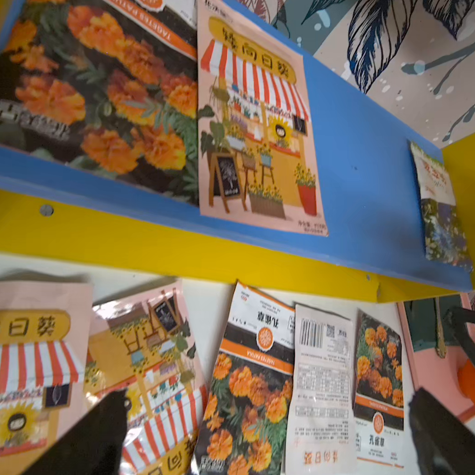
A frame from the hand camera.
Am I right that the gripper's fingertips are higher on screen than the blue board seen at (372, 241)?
No.
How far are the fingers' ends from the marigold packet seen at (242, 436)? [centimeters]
Approx. 25.5 centimeters.
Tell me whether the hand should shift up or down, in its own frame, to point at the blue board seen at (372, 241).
Down.
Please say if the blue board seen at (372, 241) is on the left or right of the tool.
Right.
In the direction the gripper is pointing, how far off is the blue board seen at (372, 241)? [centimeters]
Approx. 18.7 centimeters.
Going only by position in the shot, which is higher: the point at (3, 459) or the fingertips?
The fingertips.
